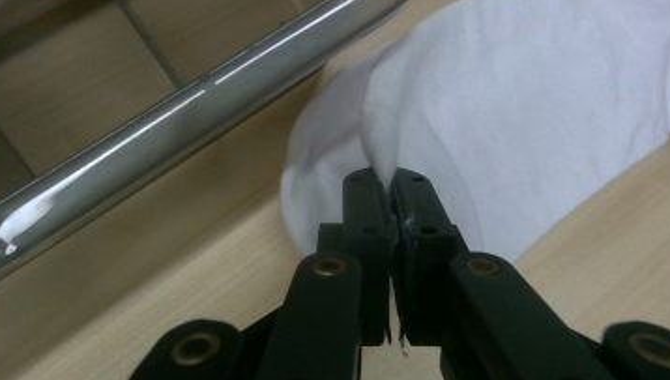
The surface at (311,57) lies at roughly 7.8 centimeters from the camera.
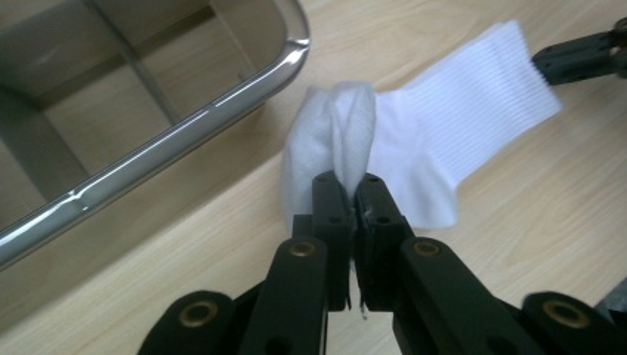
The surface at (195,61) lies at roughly 19.2 centimeters from the camera.
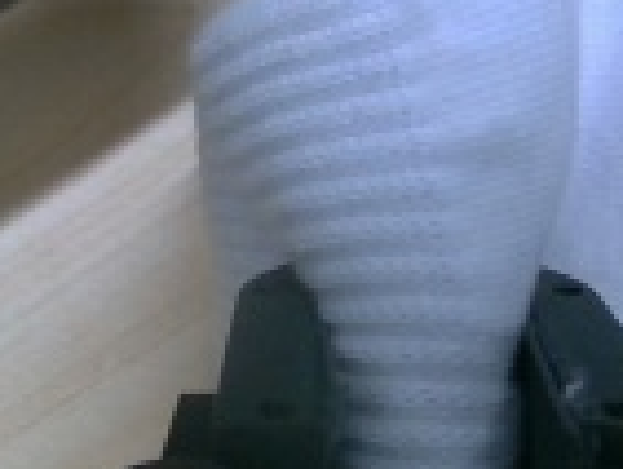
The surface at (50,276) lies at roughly 17.0 centimeters from the camera.
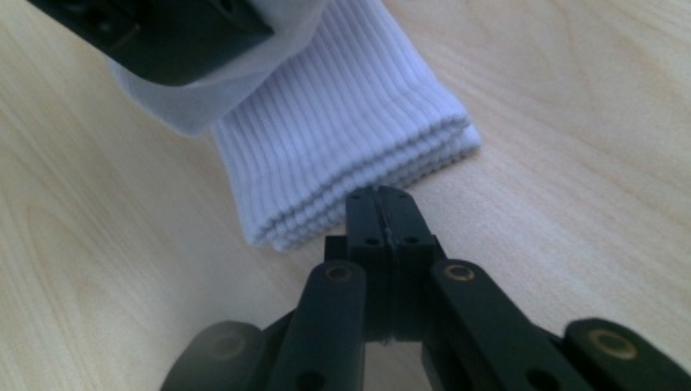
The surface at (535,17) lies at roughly 11.7 centimeters from the camera.
